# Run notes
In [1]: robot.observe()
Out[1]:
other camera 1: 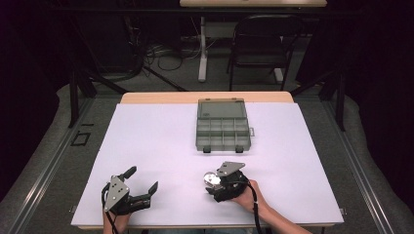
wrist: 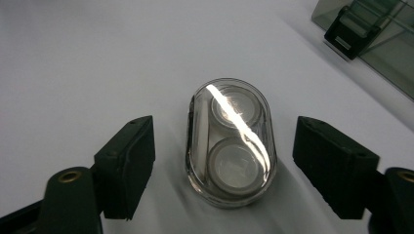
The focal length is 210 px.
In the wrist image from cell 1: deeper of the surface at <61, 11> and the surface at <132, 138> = The surface at <61, 11>.
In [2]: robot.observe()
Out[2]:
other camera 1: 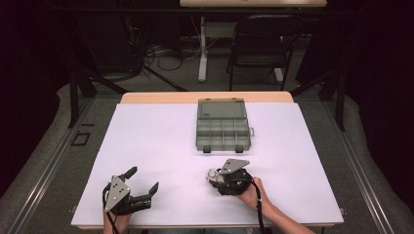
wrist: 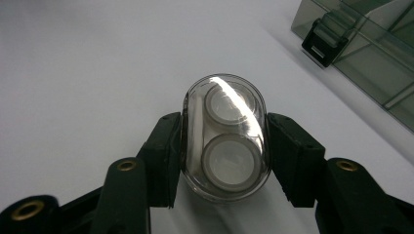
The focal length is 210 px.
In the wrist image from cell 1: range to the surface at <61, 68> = 139 mm.
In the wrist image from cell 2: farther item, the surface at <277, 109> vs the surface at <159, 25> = The surface at <159, 25>.
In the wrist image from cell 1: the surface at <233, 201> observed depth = 84 mm.
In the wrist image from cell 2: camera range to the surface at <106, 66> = 154 mm.
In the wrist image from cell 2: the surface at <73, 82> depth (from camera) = 145 mm.
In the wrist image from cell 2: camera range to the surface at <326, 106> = 144 mm.
